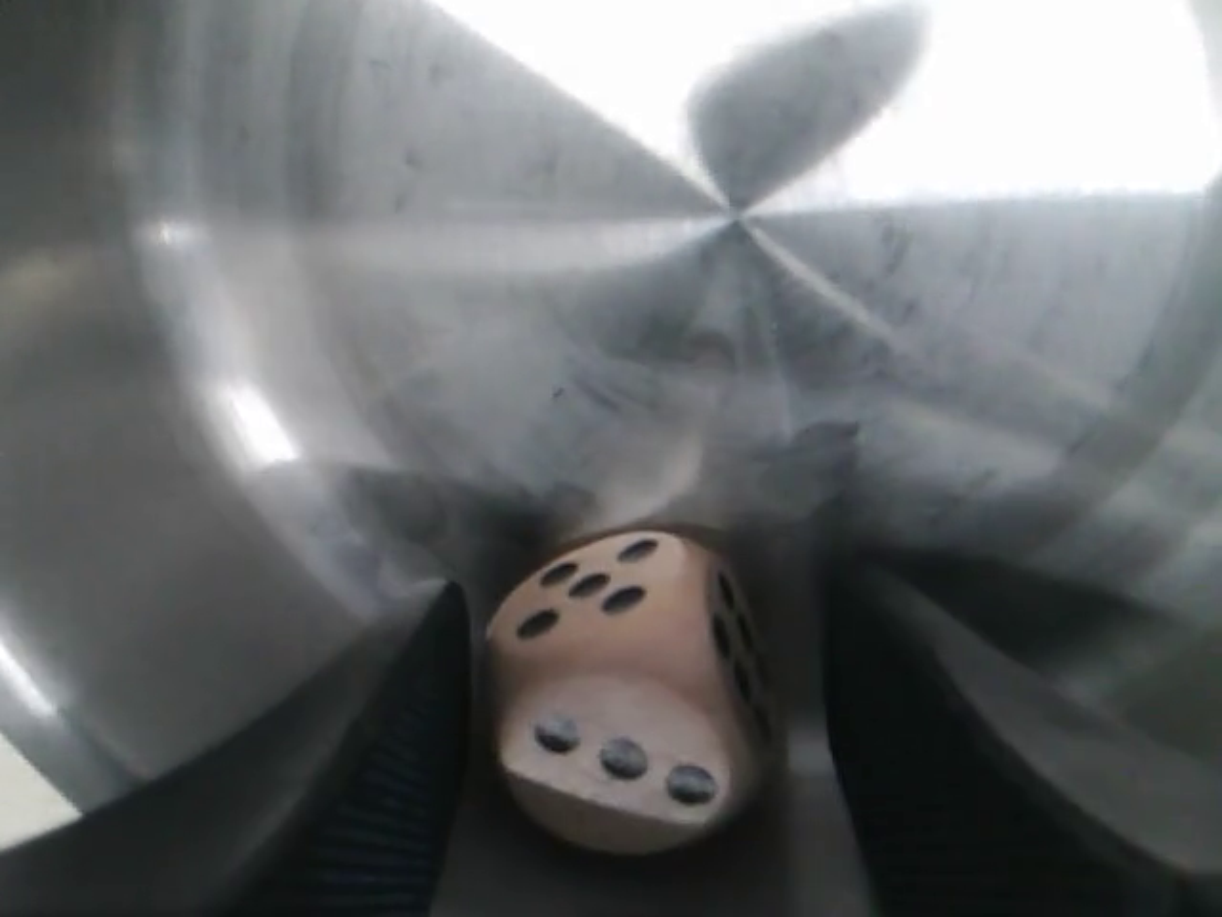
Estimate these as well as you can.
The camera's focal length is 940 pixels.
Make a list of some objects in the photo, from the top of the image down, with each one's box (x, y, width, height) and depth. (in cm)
metal bowl: [0, 0, 1222, 842], 12.4 cm
wooden die: [489, 531, 286, 323], 10.2 cm

